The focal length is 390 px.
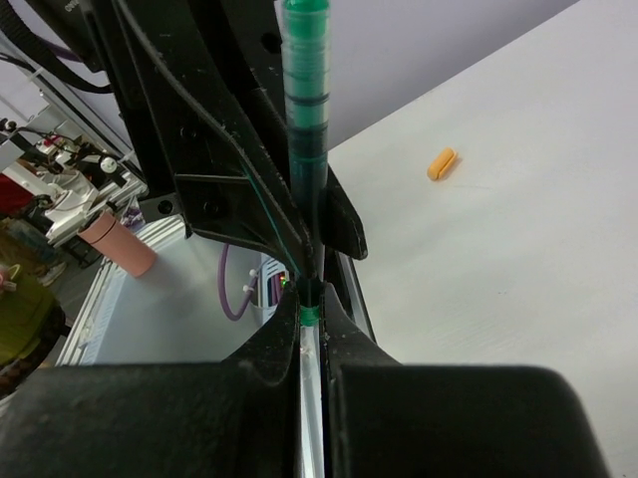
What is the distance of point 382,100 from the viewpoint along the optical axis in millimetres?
710

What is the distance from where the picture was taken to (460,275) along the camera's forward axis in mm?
384

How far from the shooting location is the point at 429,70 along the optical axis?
68.6cm

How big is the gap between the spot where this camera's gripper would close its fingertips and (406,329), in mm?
252

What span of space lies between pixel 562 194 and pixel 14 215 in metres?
4.22

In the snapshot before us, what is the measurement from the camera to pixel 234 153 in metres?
0.13

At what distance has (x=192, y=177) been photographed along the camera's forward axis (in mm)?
144

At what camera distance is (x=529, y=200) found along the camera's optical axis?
0.40m

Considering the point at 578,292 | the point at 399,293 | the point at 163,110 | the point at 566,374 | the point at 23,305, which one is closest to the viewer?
the point at 163,110

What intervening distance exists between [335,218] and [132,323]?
2.154 ft

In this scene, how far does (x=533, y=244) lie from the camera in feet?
1.19

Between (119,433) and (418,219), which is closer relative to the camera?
(119,433)

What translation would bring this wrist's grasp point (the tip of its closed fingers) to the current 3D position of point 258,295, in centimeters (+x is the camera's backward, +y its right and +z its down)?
(-38.2, -7.8, 5.5)

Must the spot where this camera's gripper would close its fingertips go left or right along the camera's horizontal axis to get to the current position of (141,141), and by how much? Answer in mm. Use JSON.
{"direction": "left", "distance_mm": 70}

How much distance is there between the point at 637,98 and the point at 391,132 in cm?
30.9

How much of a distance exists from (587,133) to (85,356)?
2.639ft

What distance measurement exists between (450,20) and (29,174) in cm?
121.9

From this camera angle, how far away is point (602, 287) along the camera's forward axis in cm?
30.6

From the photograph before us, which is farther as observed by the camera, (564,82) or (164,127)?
(564,82)

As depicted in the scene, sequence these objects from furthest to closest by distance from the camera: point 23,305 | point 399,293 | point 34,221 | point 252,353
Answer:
point 34,221
point 23,305
point 399,293
point 252,353

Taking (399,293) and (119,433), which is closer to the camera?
(119,433)

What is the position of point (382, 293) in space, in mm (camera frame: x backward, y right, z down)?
(-420, 70, 58)

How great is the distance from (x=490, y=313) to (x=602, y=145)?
0.22 m

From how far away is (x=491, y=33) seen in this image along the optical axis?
2.164 feet

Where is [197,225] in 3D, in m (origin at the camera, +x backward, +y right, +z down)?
(-0.154, -0.047, -0.006)

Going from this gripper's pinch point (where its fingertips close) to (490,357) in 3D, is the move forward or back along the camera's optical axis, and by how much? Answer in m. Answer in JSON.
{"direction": "forward", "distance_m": 0.168}

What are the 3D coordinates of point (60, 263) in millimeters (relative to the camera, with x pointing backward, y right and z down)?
(-3869, -2576, 237)
